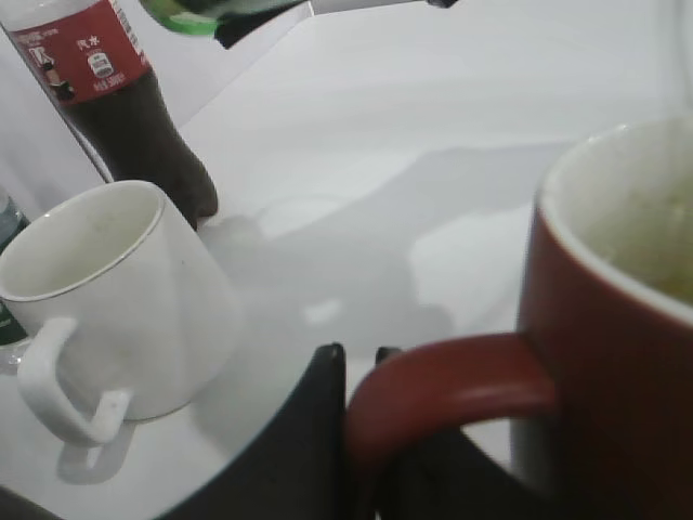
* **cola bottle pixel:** column 119, row 103
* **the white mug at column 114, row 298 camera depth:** 228 mm
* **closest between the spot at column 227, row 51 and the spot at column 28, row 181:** The spot at column 28, row 181
